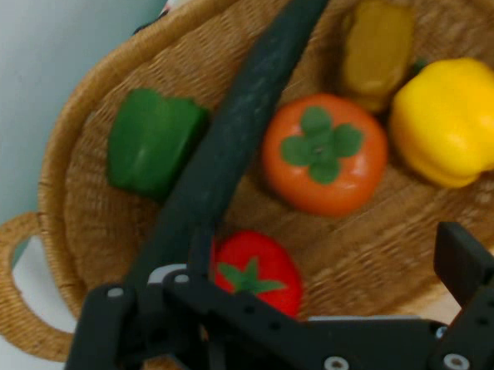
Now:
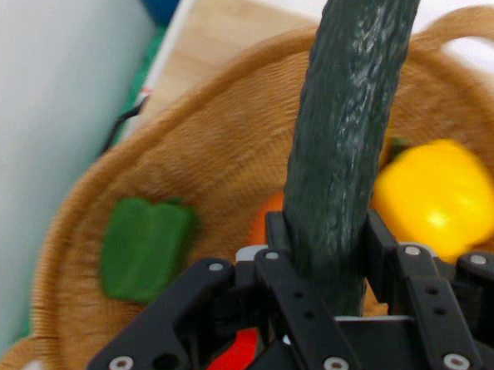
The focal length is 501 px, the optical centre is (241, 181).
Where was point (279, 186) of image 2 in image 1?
[294, 100]
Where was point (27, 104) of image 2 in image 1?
[49, 17]
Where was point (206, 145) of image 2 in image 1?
[225, 50]
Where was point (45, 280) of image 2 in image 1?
[51, 162]
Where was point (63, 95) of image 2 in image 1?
[86, 16]
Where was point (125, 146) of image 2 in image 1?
[143, 37]
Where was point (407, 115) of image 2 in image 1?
[433, 40]
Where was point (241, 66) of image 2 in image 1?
out of view
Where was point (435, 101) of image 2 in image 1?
[464, 24]
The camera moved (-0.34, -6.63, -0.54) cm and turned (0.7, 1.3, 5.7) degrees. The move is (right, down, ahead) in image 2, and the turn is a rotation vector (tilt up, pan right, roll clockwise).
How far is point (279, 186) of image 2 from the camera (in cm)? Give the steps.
In image 1: (294, 100)
Lens distortion: small
With the camera's turn undone = (294, 100) rotated by (-0.7, -1.3, -5.7) degrees = (274, 102)
Parallax in y = 102 - 186 = -84 px
Pixels from centre = 102 - 181 = -79 px
Depth = (focal length * move down - pixels from centre * move ahead) / parallax = (501 * (-6.63) - (-79) * (-0.54)) / (-84) = (-3321.63 - 42.66) / (-84) = -3364.29 / (-84) = 40.1 cm
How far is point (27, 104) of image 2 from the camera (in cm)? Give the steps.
In image 1: (49, 17)
Lens distortion: small
With the camera's turn undone = (49, 17) rotated by (-0.7, -1.3, -5.7) degrees = (21, 43)
Parallax in y = 43 - 104 = -61 px
Pixels from centre = 43 - 181 = -138 px
Depth = (focal length * move down - pixels from centre * move ahead) / parallax = (501 * (-6.63) - (-138) * (-0.54)) / (-61) = (-3321.63 - 74.52) / (-61) = -3396.15 / (-61) = 55.7 cm
